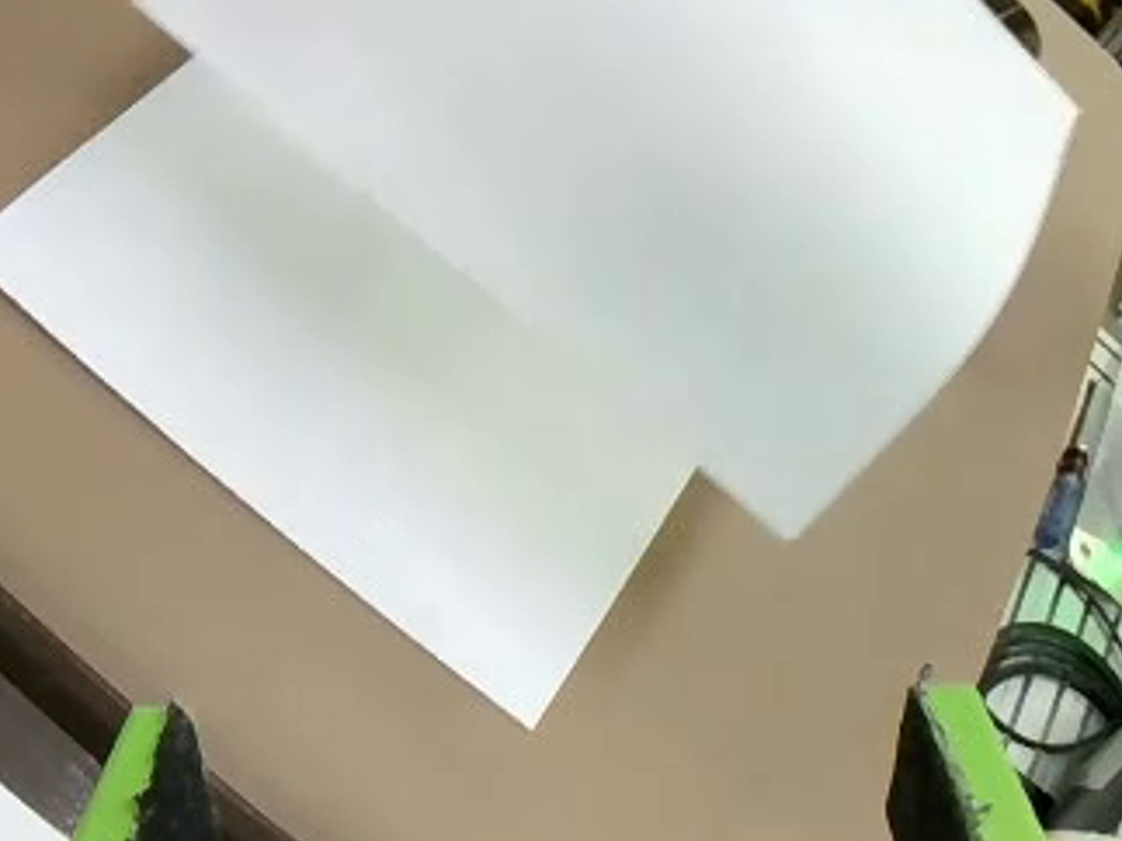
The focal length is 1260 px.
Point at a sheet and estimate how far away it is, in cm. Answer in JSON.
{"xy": [439, 450], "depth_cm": 51.6}
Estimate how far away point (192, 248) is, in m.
0.511
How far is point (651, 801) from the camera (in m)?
0.482
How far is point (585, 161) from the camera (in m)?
0.419
